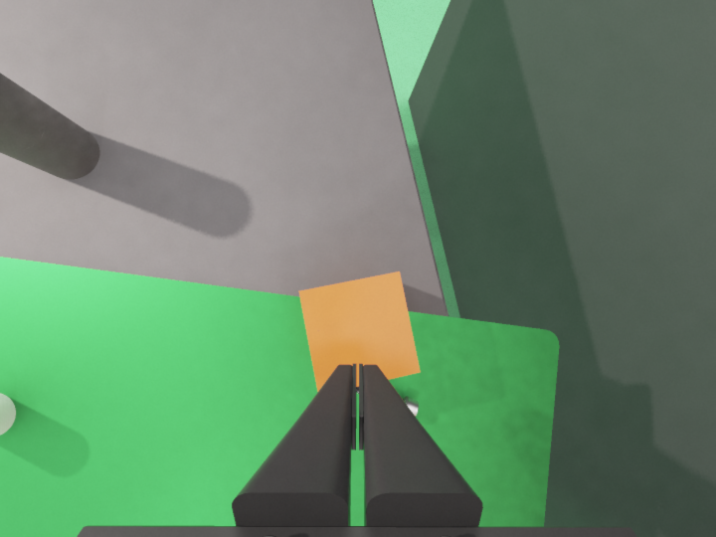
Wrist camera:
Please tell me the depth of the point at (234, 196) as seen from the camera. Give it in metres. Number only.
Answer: 0.203
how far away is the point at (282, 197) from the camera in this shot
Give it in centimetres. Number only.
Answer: 20.6
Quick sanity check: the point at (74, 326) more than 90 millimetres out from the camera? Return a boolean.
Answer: True
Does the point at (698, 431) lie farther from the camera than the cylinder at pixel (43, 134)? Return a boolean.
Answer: True
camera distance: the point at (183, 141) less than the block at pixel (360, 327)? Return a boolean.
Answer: False
